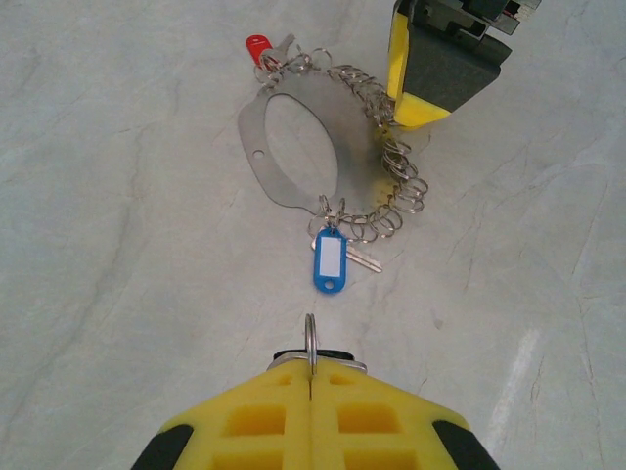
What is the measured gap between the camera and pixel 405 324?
25.4cm

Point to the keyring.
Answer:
[354,162]

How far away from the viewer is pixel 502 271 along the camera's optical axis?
0.274 m

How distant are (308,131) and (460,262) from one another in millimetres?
159

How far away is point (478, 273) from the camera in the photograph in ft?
0.894

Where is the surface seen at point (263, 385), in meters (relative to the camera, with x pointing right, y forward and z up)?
(-0.009, 0.077, -0.030)

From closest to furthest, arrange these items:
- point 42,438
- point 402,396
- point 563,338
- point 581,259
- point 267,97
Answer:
point 402,396, point 42,438, point 563,338, point 581,259, point 267,97

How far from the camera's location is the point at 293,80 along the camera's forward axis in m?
0.348

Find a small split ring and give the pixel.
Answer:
[310,338]

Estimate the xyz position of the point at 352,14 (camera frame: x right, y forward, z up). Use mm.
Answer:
(47, 396, 231)

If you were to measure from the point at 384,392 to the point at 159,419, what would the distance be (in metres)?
0.195

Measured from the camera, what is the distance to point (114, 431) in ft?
0.714

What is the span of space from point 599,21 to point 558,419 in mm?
420

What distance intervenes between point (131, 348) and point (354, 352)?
140 mm

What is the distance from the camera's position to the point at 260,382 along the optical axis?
0.258 feet

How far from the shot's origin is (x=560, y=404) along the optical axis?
23.6cm

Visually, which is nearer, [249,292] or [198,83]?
[249,292]

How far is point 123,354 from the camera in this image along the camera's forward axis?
0.776ft

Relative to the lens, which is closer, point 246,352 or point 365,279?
point 246,352
